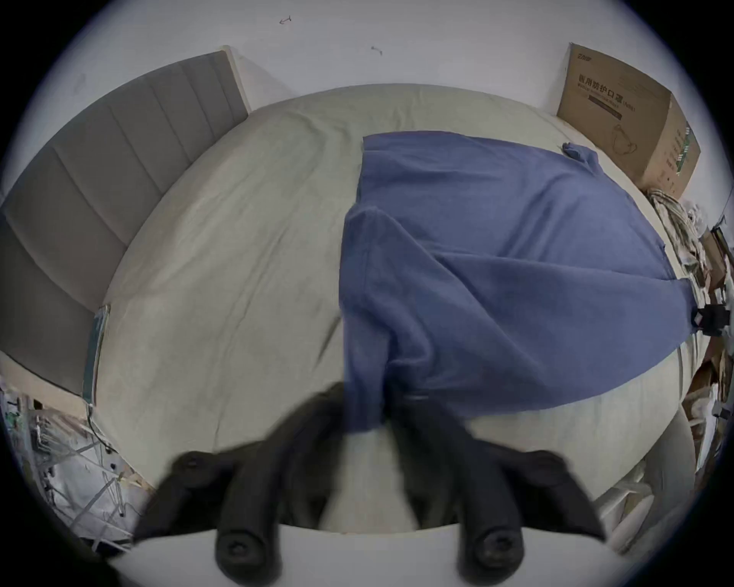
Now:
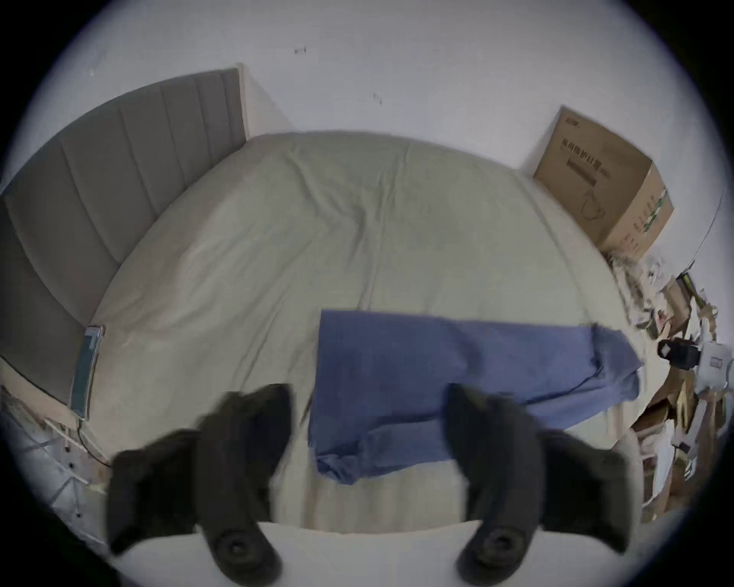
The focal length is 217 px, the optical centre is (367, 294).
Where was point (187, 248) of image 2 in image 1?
[189, 207]
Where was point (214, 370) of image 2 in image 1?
[205, 319]
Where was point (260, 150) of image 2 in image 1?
[263, 116]
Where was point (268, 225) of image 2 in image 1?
[272, 164]
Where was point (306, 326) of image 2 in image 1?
[316, 247]
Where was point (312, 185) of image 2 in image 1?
[319, 126]
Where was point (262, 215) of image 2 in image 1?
[265, 159]
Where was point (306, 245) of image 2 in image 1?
[315, 170]
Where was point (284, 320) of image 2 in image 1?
[290, 244]
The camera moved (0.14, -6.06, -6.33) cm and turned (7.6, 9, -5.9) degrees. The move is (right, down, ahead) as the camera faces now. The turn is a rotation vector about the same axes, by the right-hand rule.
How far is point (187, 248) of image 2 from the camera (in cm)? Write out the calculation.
In image 1: (189, 207)
Lens distortion: too large to triangulate
Depth ≈ 29.8 cm
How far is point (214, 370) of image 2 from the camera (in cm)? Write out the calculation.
In image 1: (205, 319)
Lens distortion: too large to triangulate
Depth ≈ 19.6 cm
